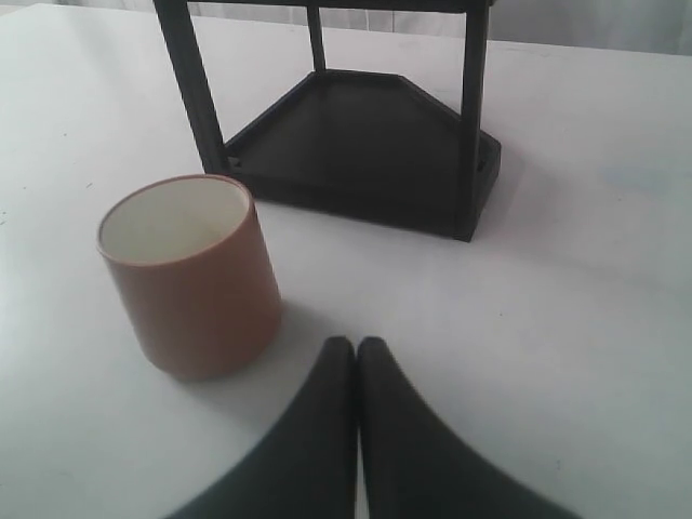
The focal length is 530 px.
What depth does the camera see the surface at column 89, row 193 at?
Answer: Close to 19.4 inches.
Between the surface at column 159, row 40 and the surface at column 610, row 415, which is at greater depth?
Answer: The surface at column 159, row 40, by depth.
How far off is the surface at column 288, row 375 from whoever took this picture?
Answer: About 12.6 inches.
